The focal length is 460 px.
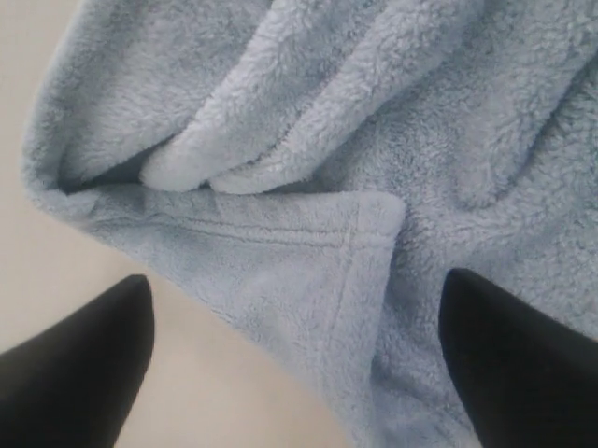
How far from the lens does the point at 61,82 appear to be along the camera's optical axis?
182mm

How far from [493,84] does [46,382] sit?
0.153m

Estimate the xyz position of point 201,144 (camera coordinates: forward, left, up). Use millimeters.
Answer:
(188, 39, 24)

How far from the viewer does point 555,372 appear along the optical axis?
0.244ft

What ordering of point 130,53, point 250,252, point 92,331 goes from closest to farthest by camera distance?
1. point 92,331
2. point 130,53
3. point 250,252

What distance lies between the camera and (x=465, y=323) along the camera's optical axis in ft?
0.351

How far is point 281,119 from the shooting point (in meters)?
0.183

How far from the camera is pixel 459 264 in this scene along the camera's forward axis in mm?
177

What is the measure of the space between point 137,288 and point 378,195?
10.9 cm

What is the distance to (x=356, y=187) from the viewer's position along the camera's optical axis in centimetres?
19.4

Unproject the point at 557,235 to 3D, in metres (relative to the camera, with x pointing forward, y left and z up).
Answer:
(0.159, -0.089, -0.011)

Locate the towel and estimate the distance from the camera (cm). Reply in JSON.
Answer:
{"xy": [318, 252], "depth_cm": 20.3}

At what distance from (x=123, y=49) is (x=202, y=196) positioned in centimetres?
8.2

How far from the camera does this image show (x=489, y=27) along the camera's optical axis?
0.510 ft

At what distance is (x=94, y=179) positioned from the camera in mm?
223

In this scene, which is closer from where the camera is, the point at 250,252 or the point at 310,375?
the point at 310,375

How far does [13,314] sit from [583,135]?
0.465 m

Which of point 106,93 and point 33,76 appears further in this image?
point 33,76
